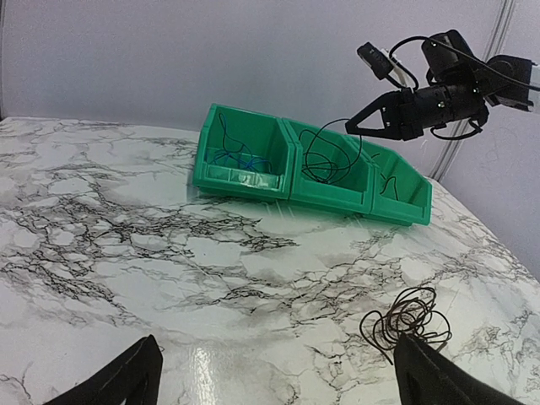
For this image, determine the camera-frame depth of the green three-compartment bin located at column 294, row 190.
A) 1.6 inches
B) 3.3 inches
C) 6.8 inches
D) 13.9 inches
D
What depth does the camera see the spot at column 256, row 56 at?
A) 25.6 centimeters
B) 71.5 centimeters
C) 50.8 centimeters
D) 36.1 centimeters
C
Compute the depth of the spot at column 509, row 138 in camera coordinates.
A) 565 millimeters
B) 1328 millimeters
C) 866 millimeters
A
